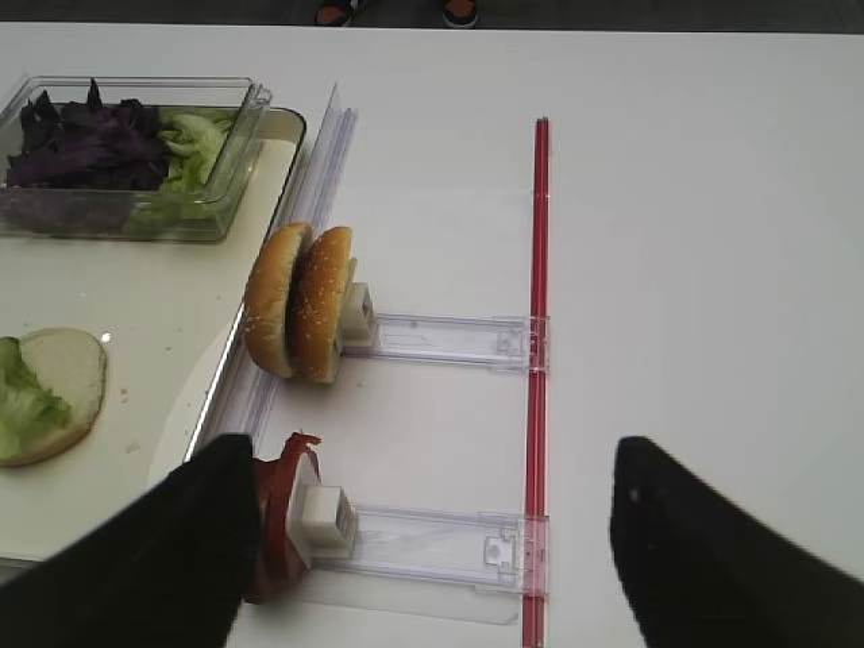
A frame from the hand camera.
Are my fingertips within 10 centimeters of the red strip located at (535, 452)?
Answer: no
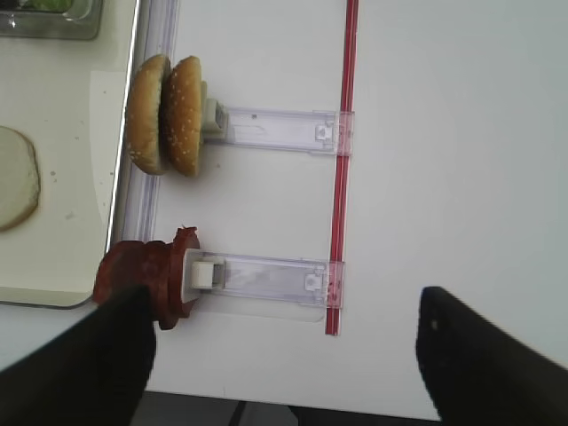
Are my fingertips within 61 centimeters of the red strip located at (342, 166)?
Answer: yes
